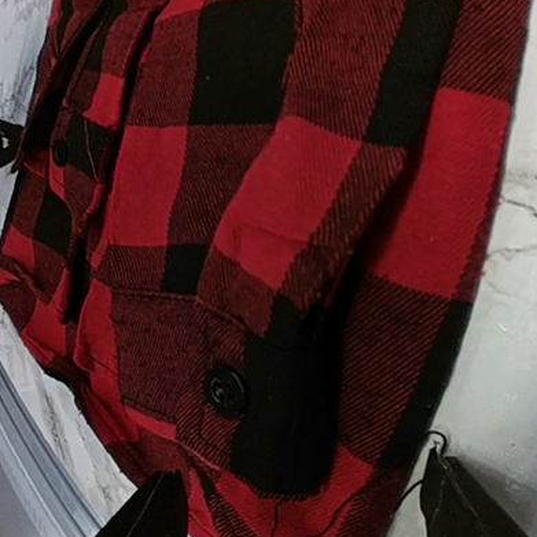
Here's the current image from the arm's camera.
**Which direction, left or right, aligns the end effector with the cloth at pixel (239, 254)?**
left

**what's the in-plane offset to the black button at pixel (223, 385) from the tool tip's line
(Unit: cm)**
left by 1.8, up by 1.5

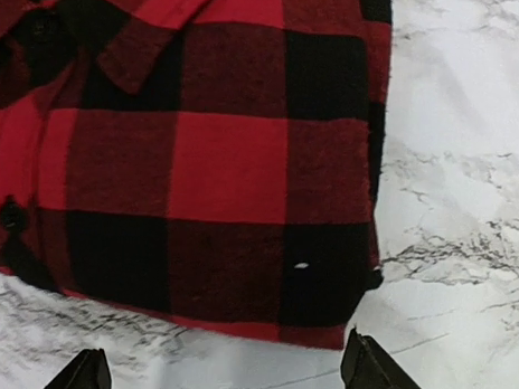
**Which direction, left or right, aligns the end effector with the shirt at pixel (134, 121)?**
left

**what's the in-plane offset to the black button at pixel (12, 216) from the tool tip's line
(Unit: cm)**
left by 7.6, up by 1.6

